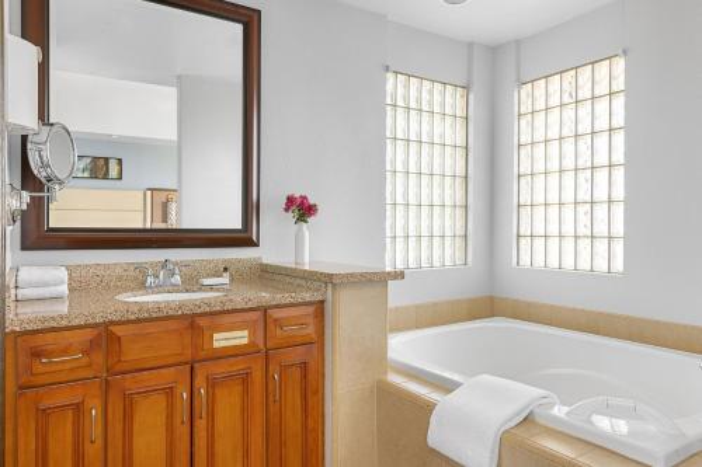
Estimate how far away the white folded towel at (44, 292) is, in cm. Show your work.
Endpoints: (15, 295), (68, 290)
Physical size ~ 19.4 cm
Size in the image = sqrt((68 - 15)**2 + (295 - 290)**2) = 53 px
Focal length ~ 510 px
Depth = focal length * physical size / size in the image = 510 * 19.4 / 53 = 186.7 cm
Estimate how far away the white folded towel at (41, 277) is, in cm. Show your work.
Endpoints: (16, 277), (68, 277)
Physical size ~ 19.0 cm
Size in the image = 68 - 16 = 52 px
Depth = focal length * physical size / size in the image = 510 * 19.0 / 52 = 186.3 cm
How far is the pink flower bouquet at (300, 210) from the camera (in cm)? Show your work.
Endpoints: (282, 208), (318, 208)
Physical size ~ 18.3 cm
Size in the image = 318 - 282 = 36 px
Depth = focal length * physical size / size in the image = 510 * 18.3 / 36 = 259.2 cm
